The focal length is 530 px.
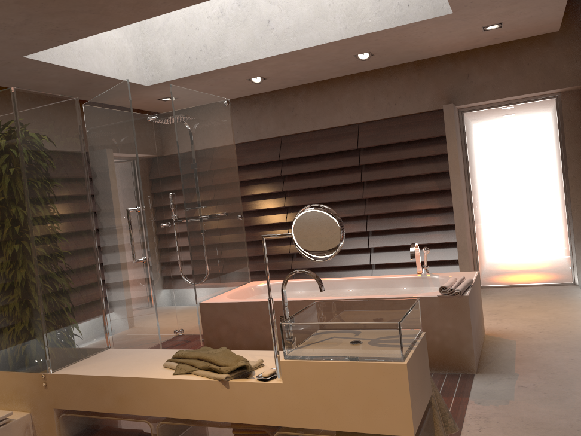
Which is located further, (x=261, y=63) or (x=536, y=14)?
(x=261, y=63)

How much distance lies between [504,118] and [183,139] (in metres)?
3.52

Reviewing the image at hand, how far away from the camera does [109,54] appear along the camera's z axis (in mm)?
4804

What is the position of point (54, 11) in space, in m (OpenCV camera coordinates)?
(-1.42, -1.24, 3.18)

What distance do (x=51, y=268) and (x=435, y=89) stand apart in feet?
15.0

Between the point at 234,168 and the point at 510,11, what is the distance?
2626 mm

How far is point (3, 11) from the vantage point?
3097 millimetres

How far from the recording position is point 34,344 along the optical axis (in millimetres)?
2242

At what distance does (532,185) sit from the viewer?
5.64m

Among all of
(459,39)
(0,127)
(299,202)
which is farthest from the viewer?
(299,202)

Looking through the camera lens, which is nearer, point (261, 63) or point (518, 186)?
point (261, 63)

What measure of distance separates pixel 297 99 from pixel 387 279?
284 cm

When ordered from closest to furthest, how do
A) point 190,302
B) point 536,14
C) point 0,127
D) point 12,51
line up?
1. point 0,127
2. point 12,51
3. point 536,14
4. point 190,302

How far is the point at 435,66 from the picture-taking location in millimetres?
5665

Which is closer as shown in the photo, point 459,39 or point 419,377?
point 419,377

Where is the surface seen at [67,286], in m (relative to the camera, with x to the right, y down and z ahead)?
(-0.98, 0.30, 2.33)

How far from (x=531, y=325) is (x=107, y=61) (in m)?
4.27

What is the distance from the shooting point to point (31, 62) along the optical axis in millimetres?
4102

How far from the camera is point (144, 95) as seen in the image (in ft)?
18.7

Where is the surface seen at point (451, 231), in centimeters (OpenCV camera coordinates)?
(173, 14, 571)

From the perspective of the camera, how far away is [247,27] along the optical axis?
4780mm

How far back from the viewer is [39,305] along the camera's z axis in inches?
87.2

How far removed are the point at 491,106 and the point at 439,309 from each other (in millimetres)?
3167
